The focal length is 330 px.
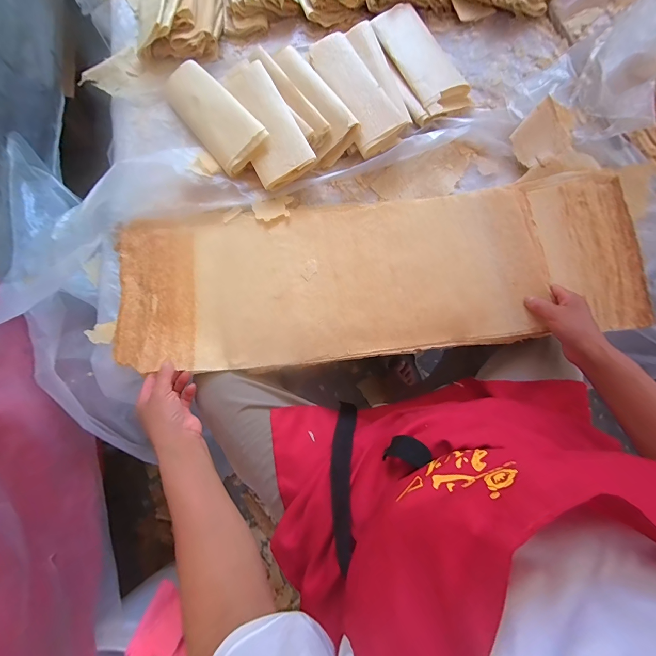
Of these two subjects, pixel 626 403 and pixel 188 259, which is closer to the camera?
pixel 626 403

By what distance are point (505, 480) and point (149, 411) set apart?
412mm

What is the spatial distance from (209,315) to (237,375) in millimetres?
112

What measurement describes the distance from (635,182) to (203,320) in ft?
2.64

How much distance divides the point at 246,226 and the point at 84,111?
1228 millimetres

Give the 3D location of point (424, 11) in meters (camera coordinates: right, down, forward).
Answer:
(0.220, -0.727, 0.720)

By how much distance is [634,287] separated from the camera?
557 millimetres

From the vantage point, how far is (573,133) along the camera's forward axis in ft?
1.97

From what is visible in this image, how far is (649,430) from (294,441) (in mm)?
447

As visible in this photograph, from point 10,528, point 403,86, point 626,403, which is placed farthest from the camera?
point 403,86

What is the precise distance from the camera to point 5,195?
610mm

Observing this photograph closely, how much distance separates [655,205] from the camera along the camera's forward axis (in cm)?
56.1

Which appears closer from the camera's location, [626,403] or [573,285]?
[626,403]

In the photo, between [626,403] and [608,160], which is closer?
[626,403]

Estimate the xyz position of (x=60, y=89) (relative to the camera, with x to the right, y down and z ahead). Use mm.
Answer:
(-802, -716, 947)

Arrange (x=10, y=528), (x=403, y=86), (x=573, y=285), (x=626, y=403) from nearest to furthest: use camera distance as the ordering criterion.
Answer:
(x=626, y=403) → (x=10, y=528) → (x=573, y=285) → (x=403, y=86)

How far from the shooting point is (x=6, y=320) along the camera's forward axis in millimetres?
526

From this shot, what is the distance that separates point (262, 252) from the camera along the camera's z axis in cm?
56.4

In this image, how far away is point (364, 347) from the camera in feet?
1.78

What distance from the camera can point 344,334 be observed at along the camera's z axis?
0.55 meters

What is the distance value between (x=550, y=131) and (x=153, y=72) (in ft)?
2.68

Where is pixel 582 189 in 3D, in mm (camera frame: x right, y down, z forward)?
(458, -251, 580)

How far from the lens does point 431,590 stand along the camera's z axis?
0.19 metres
